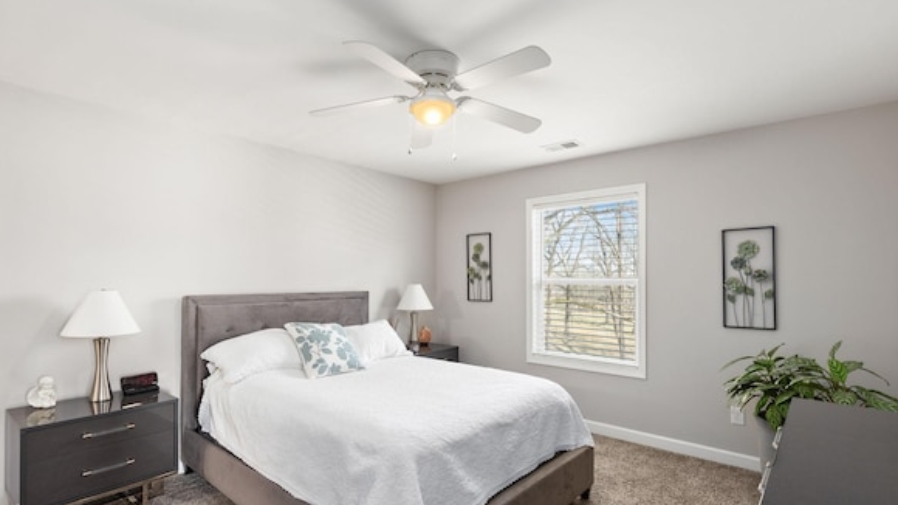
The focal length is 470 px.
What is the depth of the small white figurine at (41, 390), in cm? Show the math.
Endpoints: (43, 376), (43, 408)
Actual size ~ 17.6 cm
Size in pixels = 408 - 376 = 32 px
Distance from the camera = focal length * actual size / size in pixels = 470 * 17.6 / 32 = 258.5 cm
